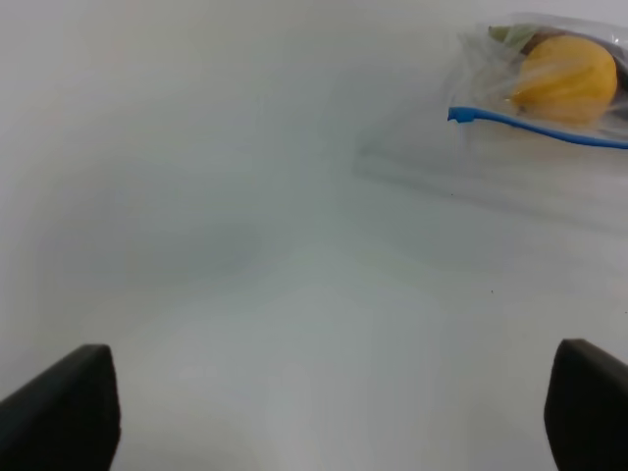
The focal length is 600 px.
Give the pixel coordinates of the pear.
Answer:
(568, 79)

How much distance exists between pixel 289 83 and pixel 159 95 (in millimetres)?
86

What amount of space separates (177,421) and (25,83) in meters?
0.247

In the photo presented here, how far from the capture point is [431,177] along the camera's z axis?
1.193 feet

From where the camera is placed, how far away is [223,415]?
34.0cm

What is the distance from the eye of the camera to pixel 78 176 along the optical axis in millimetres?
385

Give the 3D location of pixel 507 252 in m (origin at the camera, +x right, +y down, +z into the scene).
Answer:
(0.113, 0.012, 0.349)

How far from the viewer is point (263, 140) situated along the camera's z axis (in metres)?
0.378

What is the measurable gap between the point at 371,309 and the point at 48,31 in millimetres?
290

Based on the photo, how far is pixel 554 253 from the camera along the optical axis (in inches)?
13.66

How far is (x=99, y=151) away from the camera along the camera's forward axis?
387 millimetres

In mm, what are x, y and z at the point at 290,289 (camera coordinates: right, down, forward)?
(-13, 34, 353)

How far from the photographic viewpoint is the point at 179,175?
37.7 cm

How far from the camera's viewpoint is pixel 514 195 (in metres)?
0.358

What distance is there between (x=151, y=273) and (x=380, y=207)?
0.145 metres
